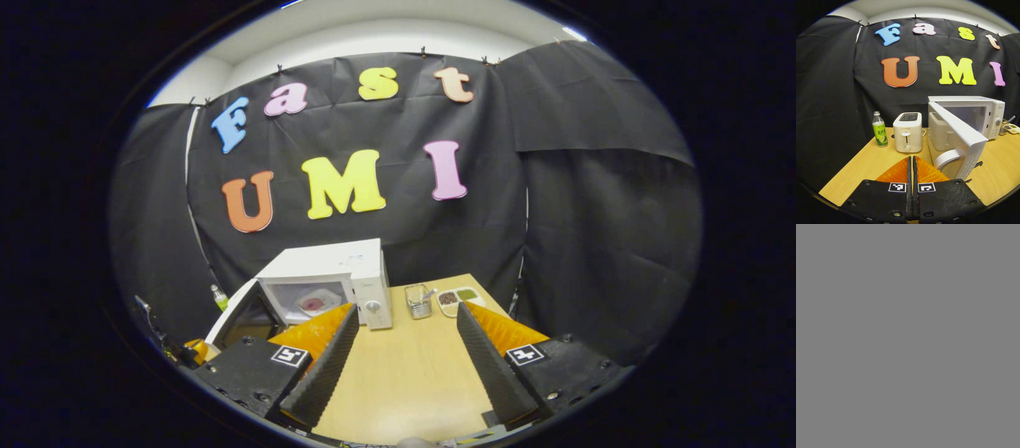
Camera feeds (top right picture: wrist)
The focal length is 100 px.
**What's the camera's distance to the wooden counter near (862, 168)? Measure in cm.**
30.4 centimetres

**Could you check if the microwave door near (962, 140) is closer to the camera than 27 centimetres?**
yes

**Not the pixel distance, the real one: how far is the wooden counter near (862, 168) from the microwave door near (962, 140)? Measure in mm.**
380 millimetres

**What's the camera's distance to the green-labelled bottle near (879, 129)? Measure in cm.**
44.3 centimetres

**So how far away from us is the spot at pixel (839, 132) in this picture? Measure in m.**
0.611 metres

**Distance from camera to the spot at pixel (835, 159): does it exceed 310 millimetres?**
yes

